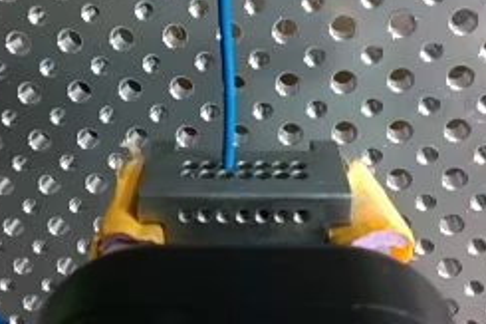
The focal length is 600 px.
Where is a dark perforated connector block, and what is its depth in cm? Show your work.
Location: (274, 201)
Edge pixels: (139, 194), (349, 192)
Size in the image = √((349 − 139)² + (194 − 192)²) = 210 px
Real size ≈ 4.0 cm
Depth = focal length × real size ÷ size in the image = 600 × 4.0 ÷ 210 = 11.4 cm
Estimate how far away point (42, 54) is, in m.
0.225
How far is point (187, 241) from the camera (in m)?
0.119
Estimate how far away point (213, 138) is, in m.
0.230
